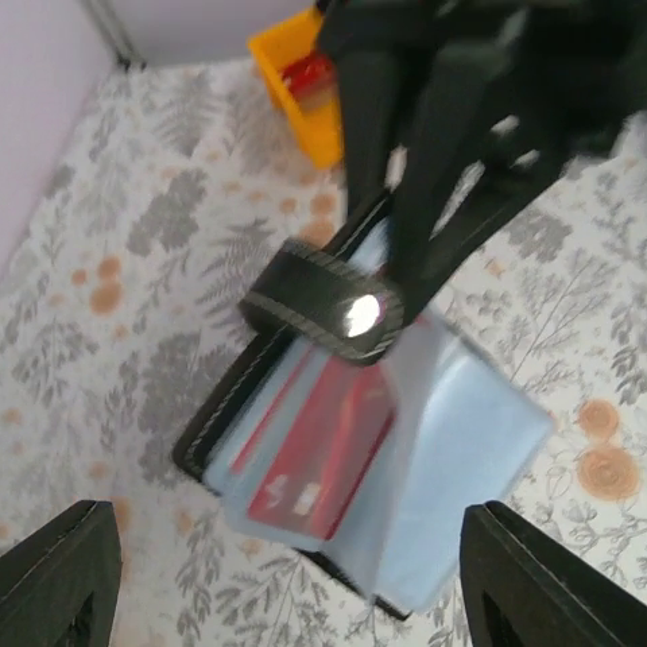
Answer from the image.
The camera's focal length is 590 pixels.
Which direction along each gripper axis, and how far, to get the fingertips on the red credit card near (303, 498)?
Right 0.5 cm, down 5.8 cm and forward 7.3 cm.
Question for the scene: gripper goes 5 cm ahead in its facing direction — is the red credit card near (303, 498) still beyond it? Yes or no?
Yes.
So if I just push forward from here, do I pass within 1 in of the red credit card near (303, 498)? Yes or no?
No.
